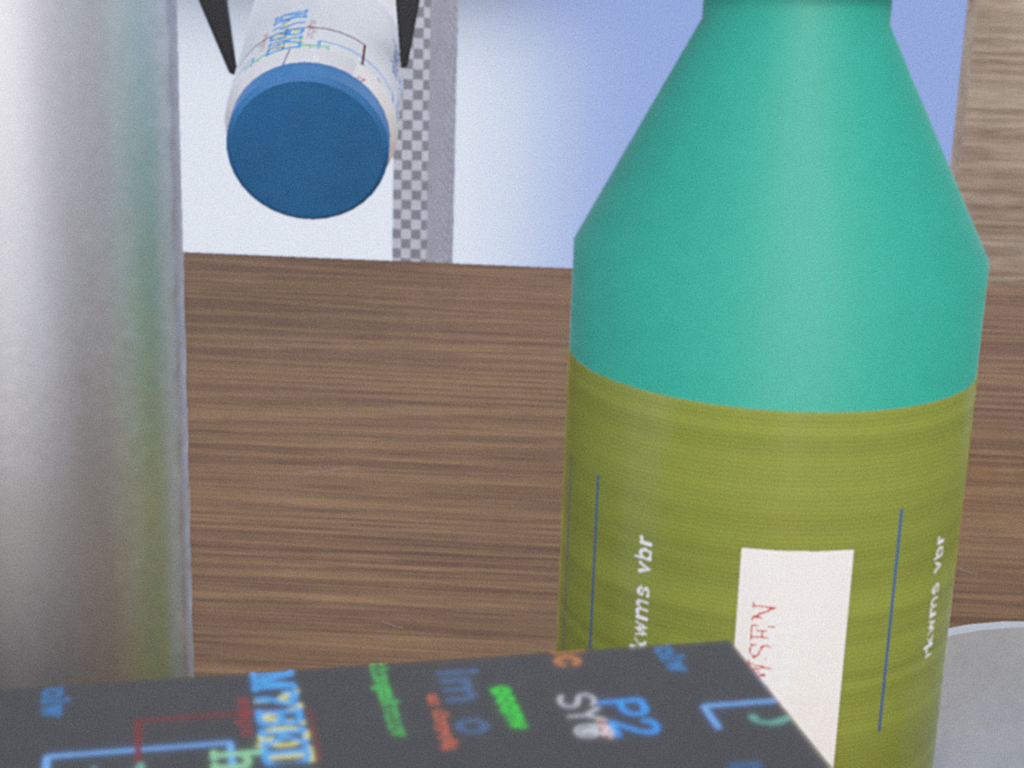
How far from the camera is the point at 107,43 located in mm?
181

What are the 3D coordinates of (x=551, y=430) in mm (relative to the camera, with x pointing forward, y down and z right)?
(521, 15, 12)

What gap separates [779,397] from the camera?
0.21 m

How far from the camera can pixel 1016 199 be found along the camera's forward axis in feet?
8.45

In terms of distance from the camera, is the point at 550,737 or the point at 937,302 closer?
the point at 550,737

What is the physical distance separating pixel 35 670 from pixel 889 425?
0.11 m

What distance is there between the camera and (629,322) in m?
0.22

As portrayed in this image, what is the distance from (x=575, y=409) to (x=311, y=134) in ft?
1.39

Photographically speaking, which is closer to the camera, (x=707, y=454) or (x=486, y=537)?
(x=707, y=454)

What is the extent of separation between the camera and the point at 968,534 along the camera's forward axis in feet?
1.46

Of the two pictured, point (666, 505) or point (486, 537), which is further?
point (486, 537)

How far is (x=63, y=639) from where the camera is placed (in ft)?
0.64

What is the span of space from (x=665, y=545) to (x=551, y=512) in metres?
0.23

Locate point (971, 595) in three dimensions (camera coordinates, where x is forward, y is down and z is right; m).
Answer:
(0.404, 0.052, 0.112)

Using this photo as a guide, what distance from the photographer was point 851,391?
21.6 centimetres

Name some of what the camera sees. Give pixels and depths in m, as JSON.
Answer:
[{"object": "jar", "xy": [315, 104], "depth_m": 0.634}]

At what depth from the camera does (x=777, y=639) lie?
225mm
